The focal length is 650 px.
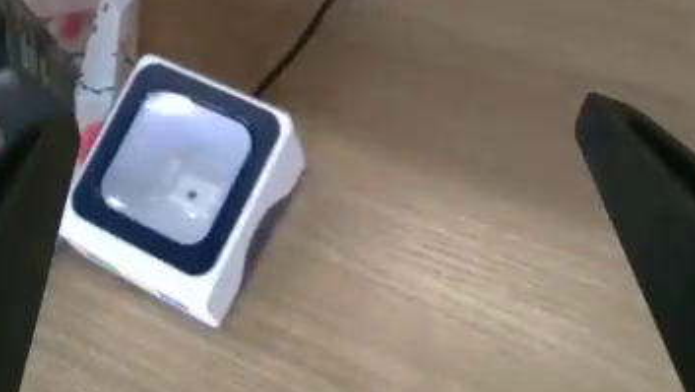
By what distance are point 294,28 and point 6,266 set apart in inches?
13.39

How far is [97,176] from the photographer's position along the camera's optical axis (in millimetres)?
319

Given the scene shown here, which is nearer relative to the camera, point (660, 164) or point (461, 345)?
point (660, 164)

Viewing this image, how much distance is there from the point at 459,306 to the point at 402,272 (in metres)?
0.034

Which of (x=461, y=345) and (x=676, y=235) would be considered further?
(x=461, y=345)

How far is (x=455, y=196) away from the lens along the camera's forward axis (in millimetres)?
374

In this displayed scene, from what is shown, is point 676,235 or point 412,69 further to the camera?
point 412,69

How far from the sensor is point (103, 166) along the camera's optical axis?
0.321 metres

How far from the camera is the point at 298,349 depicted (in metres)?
0.343

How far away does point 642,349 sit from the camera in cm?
35.1

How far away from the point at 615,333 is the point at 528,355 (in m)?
0.047

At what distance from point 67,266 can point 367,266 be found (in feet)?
0.554

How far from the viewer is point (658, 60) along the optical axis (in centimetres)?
40.6

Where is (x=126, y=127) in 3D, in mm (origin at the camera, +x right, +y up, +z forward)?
(-117, 36, 327)

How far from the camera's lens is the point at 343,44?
1.321 feet

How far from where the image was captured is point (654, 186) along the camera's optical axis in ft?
0.342

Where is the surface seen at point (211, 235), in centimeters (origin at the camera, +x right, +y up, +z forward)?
(-6.8, -1.9, 31.5)

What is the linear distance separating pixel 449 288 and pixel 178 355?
0.149 meters

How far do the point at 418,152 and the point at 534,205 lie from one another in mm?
70

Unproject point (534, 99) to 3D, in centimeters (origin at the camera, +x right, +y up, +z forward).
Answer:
(11.0, 5.8, 39.5)

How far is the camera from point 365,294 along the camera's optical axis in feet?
1.159
